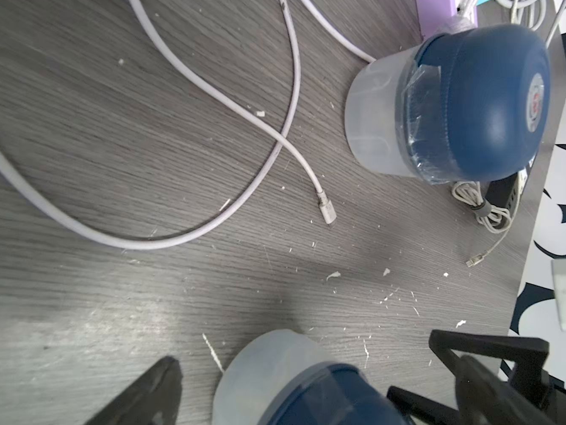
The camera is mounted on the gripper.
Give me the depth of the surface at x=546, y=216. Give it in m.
0.624m
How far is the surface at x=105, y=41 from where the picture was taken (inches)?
5.3in
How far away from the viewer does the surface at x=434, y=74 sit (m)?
0.153m
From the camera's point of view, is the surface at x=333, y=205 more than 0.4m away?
nope
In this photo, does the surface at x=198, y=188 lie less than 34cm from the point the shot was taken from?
yep
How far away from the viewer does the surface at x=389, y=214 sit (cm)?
27.0cm
